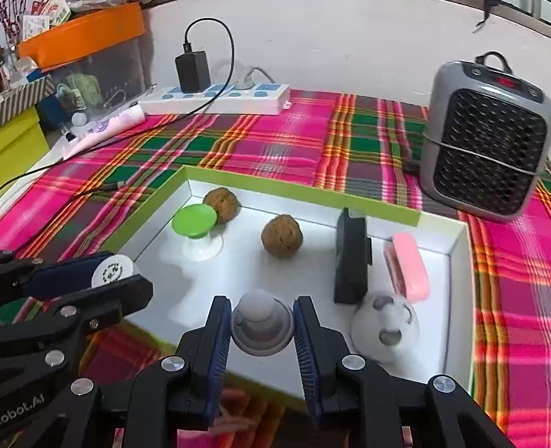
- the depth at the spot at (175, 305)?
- Along the camera's viewing axis, the spot at (175, 305) is 0.19 m out.
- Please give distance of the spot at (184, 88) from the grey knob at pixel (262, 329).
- The real-world distance between the spot at (184, 88) and the grey knob at pixel (262, 329) is approximately 0.45 m.
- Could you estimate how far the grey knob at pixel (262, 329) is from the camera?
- The grey knob at pixel (262, 329) has a depth from the camera of 0.10 m.
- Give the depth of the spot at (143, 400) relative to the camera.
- The distance between the lens and the spot at (143, 400) is 0.06 m.
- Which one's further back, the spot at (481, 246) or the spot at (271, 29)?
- In this photo, of the spot at (481, 246) and the spot at (271, 29), the more distant one is the spot at (271, 29).
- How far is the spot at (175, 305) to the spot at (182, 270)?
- Measured point to point, the spot at (175, 305) and the spot at (182, 270) are 0.03 m apart.
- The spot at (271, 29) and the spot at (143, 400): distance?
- The real-world distance between the spot at (271, 29) and the spot at (143, 400) is approximately 0.58 m.
